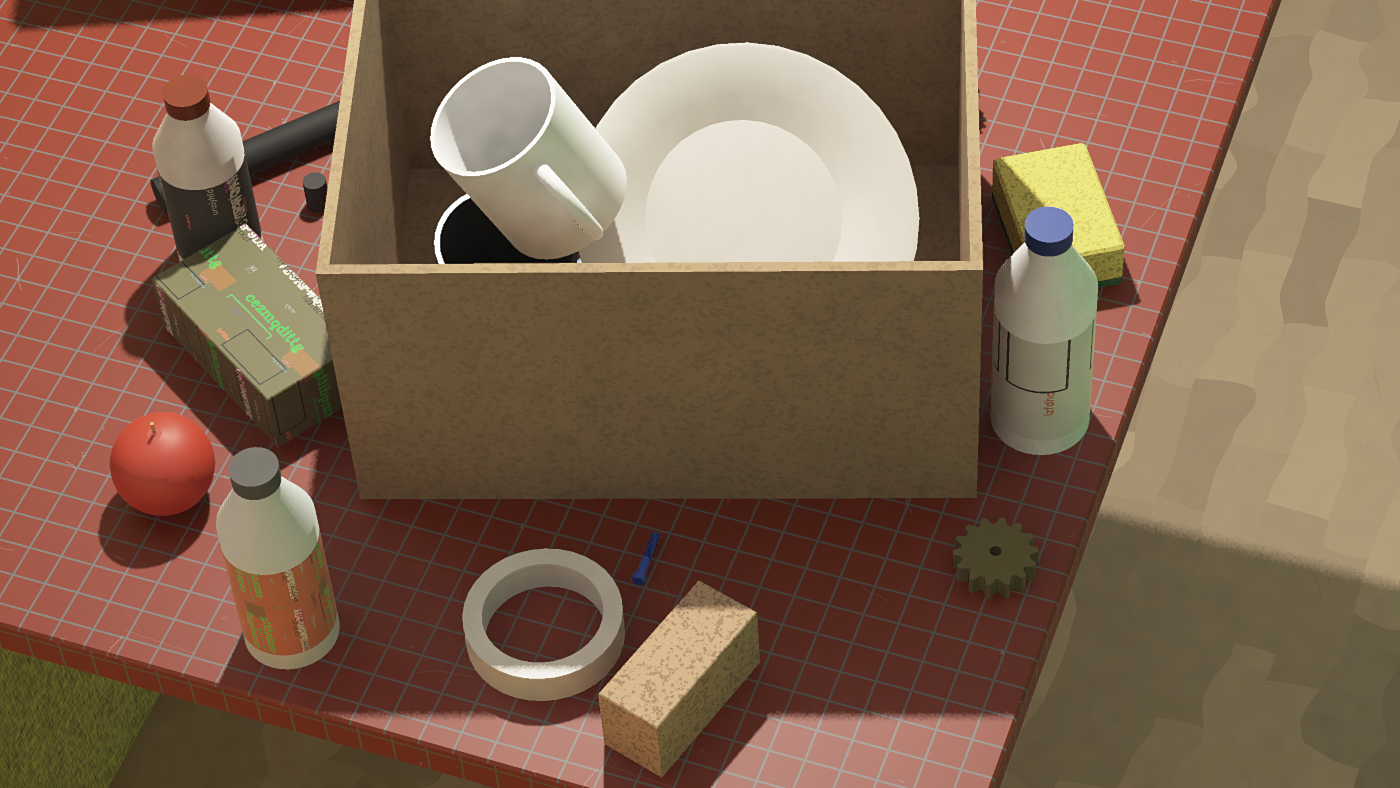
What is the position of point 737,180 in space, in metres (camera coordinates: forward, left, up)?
(2.197, -0.024, 0.138)

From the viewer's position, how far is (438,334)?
2.078m

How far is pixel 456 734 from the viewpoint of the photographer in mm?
2086

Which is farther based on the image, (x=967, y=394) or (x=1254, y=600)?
(x=1254, y=600)

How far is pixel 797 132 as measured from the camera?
2.204 m

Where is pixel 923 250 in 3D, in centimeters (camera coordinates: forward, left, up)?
(232.1, -15.3, 9.8)

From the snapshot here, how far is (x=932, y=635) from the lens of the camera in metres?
2.118

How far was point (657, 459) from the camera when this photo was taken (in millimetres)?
2166

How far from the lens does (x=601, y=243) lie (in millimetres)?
2170

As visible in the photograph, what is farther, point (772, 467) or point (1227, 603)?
point (1227, 603)

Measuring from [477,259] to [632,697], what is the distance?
0.360 m

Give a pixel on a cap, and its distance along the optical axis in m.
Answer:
[315, 191], 2.357 m

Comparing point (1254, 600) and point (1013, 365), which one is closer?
point (1013, 365)

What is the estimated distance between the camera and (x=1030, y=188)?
7.562ft

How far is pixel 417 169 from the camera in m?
2.392

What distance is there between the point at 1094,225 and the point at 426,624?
0.527m

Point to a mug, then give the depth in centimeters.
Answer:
[547, 176], 205.3 centimeters

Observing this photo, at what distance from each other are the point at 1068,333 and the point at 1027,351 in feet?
0.098

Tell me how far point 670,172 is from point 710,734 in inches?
14.59
